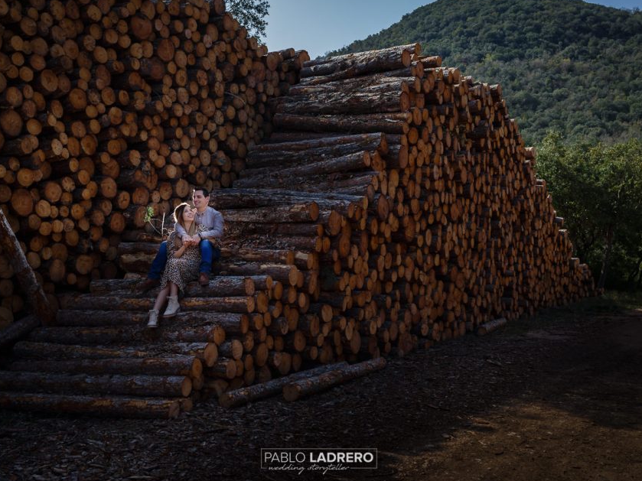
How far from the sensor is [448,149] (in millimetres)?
9802

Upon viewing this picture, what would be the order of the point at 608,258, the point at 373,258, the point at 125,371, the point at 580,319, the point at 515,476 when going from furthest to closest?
the point at 608,258 → the point at 580,319 → the point at 373,258 → the point at 125,371 → the point at 515,476

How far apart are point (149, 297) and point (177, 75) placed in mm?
3427

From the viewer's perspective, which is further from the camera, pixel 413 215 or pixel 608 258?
pixel 608 258

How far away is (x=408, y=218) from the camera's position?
28.4 feet

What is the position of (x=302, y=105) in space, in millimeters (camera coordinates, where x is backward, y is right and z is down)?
(-9848, -296, -2177)

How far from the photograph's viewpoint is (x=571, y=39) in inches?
1657

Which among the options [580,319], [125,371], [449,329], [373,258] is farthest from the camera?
[580,319]

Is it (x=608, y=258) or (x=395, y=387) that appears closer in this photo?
(x=395, y=387)

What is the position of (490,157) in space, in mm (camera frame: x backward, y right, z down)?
(-11289, 3126, -1521)

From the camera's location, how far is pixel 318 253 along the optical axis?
715 cm

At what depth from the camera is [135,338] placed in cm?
604

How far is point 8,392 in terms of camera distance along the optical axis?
559 cm

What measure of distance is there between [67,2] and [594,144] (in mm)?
24309

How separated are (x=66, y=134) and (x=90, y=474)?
14.0 feet

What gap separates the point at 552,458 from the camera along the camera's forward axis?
4.45 m

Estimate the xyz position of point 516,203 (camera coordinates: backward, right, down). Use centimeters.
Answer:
(-1217, 387, -74)

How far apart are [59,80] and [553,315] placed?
10.2 metres

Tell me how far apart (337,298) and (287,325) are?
98 cm

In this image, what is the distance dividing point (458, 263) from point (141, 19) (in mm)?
5970

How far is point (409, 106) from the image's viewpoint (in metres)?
9.03

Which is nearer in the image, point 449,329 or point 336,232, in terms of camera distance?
point 336,232

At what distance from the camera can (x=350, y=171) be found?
8336mm
